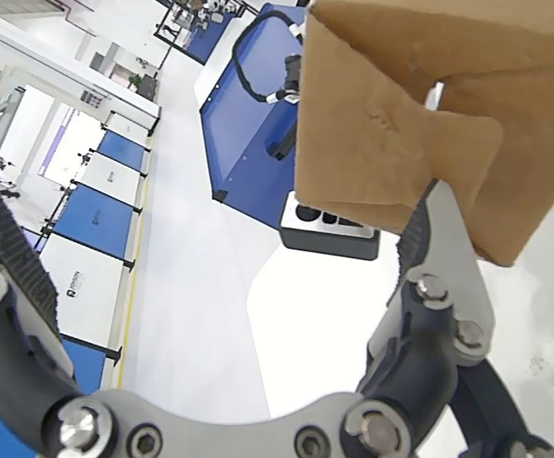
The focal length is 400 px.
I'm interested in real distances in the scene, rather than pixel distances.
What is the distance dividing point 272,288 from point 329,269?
0.139 metres

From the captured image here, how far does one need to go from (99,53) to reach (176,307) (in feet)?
22.309

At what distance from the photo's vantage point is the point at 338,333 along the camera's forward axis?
0.531m

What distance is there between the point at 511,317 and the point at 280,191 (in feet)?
1.481

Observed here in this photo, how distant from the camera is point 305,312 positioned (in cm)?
60.0

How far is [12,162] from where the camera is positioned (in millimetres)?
6818

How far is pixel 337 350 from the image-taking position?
20.58 inches

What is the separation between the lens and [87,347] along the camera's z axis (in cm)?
354.7

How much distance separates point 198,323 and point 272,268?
206.4 cm

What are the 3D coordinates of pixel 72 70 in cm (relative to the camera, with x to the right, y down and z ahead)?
(-371.4, -284.2, 648.0)

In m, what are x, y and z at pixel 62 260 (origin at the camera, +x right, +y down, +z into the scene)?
(-2.288, 0.362, 4.061)

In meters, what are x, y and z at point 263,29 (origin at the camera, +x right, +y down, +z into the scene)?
(-0.033, -0.580, 1.093)

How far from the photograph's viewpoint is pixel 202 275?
2.929 metres

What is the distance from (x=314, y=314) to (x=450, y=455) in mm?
242

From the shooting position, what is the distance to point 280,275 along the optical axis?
690 millimetres

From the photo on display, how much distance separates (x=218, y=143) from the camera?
978mm

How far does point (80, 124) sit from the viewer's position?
7013mm
